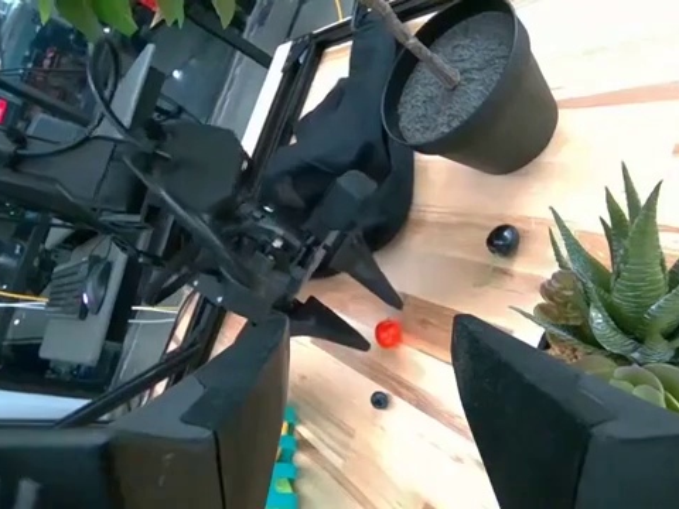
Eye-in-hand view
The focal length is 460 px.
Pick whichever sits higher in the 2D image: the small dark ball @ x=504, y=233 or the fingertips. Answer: the small dark ball @ x=504, y=233
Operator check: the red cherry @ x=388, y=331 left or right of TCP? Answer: right
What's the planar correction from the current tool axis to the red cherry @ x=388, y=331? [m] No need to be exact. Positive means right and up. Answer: [0.04, -0.15]
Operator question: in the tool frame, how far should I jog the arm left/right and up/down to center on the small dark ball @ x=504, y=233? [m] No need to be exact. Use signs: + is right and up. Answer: [0.12, -0.05]
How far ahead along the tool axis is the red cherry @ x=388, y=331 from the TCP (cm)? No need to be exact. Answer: 26
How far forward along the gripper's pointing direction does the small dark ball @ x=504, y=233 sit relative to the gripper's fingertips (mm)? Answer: 237
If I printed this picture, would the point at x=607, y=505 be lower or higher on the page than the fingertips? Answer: lower
